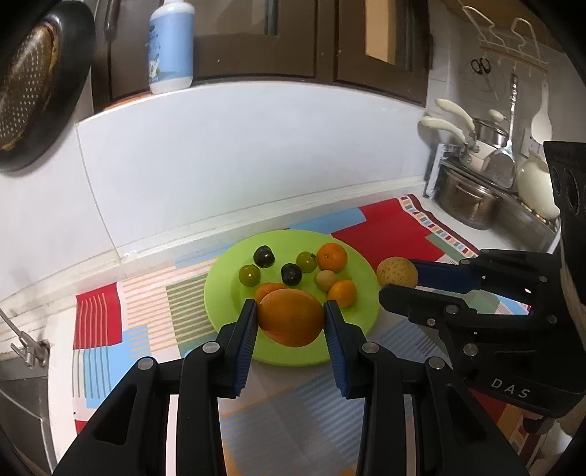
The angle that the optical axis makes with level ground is 37 degrees.
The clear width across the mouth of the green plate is 19.3cm.
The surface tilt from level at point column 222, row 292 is 14 degrees.
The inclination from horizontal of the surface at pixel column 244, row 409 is 0 degrees.
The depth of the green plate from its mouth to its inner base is 1.4cm.
